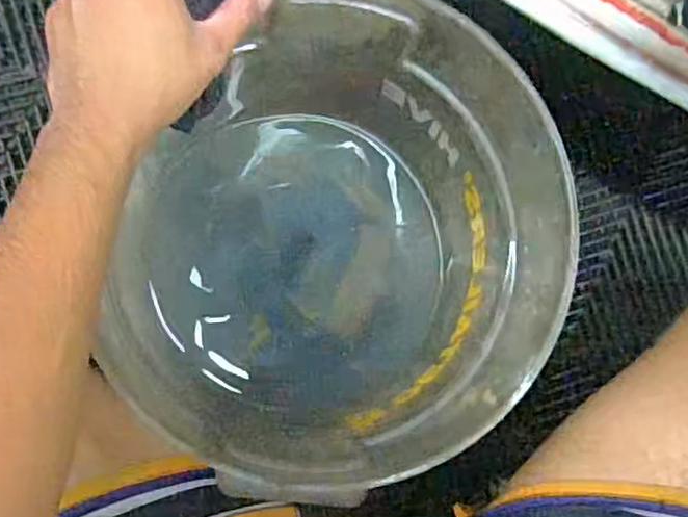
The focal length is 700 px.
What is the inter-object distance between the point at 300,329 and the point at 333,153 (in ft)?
0.56

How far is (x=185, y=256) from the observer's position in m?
0.62

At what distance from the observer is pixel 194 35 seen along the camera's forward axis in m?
0.38

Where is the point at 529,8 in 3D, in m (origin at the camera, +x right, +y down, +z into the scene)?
(0.128, -0.172, 0.498)

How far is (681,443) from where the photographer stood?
1.502 feet

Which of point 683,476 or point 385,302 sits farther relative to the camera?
point 385,302

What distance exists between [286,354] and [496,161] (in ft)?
0.89

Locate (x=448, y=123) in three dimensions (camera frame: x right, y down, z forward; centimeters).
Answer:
(8.0, -10.4, 54.7)

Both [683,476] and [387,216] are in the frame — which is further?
[387,216]

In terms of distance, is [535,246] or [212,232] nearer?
[535,246]

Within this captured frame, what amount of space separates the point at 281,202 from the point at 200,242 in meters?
0.09

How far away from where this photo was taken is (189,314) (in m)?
0.63

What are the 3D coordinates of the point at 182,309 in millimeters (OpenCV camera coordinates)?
(-147, 46, 624)

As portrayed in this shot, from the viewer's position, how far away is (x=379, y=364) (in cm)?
67.4

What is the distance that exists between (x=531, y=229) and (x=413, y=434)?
0.543 ft

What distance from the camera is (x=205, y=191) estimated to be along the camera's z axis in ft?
2.07

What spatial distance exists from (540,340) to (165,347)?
0.33m

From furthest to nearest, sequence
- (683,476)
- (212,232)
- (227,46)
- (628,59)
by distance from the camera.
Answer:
1. (212,232)
2. (628,59)
3. (683,476)
4. (227,46)

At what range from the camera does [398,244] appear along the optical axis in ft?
2.22

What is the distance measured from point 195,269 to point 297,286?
0.10m

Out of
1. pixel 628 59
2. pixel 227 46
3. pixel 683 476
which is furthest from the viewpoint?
pixel 628 59

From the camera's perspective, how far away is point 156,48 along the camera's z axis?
37.1cm

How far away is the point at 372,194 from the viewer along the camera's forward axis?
2.211 feet
